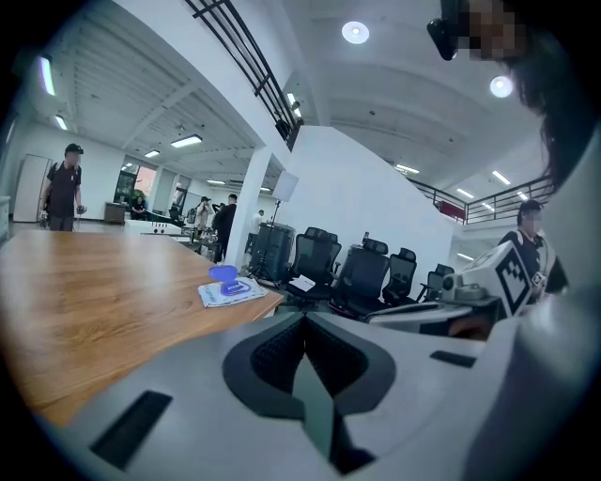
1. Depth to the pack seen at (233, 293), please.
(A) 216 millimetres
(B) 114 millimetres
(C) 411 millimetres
(C)
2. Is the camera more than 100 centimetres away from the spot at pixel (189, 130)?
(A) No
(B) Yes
(B)
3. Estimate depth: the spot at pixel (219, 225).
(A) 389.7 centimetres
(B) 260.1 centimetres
(B)
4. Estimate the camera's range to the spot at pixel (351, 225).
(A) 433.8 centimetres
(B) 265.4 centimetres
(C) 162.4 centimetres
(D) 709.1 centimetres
(B)
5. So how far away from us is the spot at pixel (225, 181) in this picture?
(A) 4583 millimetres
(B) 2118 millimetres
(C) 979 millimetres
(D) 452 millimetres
(A)
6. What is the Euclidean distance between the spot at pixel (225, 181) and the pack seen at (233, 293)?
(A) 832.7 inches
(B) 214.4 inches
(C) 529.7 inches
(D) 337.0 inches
(B)
